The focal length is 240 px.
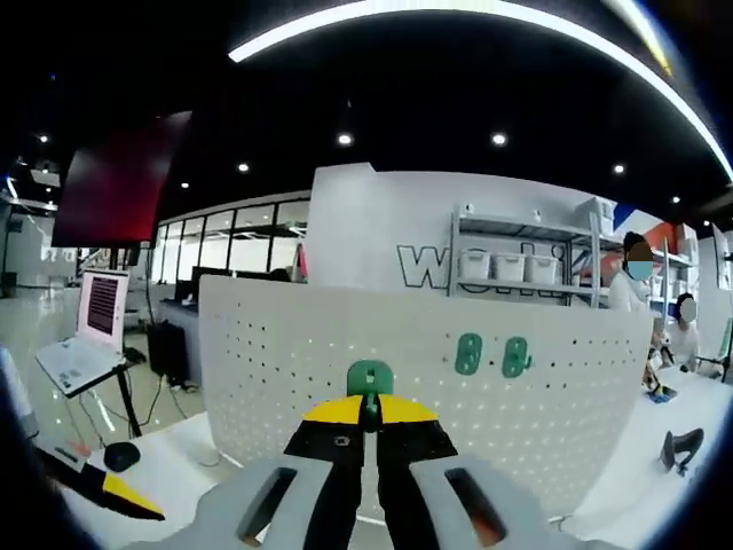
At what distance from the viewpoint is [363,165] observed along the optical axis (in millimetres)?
2686

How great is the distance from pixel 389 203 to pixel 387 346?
8.689 ft

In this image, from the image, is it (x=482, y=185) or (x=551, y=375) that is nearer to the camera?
(x=551, y=375)

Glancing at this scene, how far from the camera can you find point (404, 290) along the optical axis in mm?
2634

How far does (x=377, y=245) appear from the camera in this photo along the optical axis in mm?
2711

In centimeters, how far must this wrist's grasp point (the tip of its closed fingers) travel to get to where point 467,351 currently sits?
13.7

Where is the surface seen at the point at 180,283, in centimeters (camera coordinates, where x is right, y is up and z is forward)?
(-215.4, 0.1, 213.2)

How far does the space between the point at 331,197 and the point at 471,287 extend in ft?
6.205

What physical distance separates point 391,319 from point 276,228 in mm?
3948

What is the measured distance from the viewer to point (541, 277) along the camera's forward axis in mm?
1787

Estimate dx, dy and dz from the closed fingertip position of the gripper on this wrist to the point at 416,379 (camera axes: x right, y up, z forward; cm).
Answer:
(3.8, -4.9, 11.7)

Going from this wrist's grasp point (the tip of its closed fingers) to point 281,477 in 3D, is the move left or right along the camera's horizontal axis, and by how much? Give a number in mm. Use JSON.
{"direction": "left", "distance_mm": 36}

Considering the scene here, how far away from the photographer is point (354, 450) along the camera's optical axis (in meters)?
0.061

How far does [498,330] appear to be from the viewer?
0.729 feet

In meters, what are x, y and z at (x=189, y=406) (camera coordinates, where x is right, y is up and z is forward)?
(-1.523, -1.033, 1.420)

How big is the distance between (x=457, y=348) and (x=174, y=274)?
621.9 cm

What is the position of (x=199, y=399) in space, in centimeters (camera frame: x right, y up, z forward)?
(-151.7, -103.0, 157.9)

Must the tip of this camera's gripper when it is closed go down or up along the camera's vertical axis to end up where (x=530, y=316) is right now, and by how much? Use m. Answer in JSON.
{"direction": "up", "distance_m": 0.021}

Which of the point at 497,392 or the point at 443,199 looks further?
the point at 443,199

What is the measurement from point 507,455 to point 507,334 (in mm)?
163

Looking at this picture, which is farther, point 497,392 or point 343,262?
point 343,262

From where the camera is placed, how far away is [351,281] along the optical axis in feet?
8.739

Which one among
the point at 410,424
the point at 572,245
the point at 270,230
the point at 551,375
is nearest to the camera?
the point at 410,424

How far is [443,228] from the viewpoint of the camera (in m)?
2.551

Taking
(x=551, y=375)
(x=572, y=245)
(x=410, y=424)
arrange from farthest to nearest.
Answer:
(x=572, y=245) → (x=551, y=375) → (x=410, y=424)

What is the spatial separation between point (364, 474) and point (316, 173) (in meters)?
3.110

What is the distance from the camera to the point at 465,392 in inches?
9.01
